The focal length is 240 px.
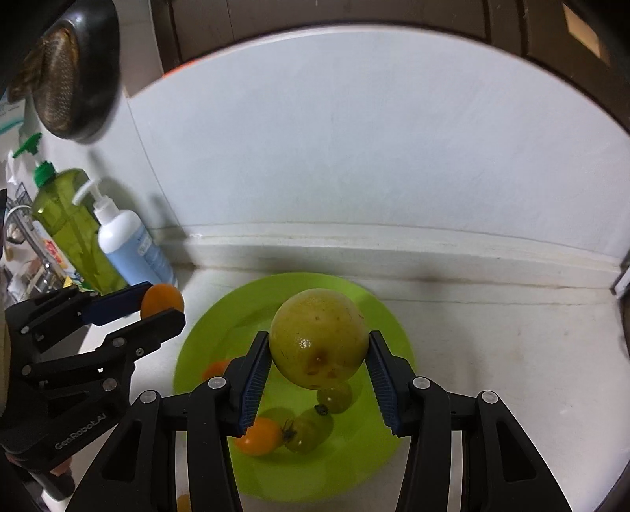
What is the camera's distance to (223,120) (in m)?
0.17

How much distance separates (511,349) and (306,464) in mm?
224

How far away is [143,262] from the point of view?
0.22m

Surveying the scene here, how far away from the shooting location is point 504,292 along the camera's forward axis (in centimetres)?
23.0

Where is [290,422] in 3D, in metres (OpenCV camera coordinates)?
(-0.021, 0.112, 0.153)

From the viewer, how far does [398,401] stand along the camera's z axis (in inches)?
2.69

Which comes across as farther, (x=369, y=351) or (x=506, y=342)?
(x=506, y=342)

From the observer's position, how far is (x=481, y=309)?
222mm

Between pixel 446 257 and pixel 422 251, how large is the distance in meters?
0.03

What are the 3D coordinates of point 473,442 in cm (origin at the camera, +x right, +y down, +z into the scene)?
(4.9, 5.4, 5.0)

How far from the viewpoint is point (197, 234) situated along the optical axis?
289 millimetres

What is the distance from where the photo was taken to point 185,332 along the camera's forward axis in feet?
0.81

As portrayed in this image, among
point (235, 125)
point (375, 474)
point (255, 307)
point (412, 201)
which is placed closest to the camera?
point (375, 474)

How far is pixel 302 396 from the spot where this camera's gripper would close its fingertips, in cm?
9.2

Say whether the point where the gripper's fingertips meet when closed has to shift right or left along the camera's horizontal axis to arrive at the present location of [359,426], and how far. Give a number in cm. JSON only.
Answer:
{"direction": "right", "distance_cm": 3.1}

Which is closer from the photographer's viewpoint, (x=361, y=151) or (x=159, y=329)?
(x=159, y=329)

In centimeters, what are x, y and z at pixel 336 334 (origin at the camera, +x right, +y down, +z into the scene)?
(0.7, 2.5, 9.4)

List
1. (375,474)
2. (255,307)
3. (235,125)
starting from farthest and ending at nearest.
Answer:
(255,307), (235,125), (375,474)

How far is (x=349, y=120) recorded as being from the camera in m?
0.16

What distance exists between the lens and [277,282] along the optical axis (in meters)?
0.26

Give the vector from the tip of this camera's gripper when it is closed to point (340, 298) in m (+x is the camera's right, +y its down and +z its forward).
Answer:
(0.008, -0.024, -0.022)

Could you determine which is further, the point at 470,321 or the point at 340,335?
the point at 470,321

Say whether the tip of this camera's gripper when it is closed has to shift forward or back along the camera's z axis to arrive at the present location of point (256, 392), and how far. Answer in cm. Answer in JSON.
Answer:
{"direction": "back", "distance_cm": 4.7}

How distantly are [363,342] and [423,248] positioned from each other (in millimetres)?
166

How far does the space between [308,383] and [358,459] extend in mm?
104

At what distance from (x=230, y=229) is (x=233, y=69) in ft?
0.60

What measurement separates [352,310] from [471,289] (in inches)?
8.38
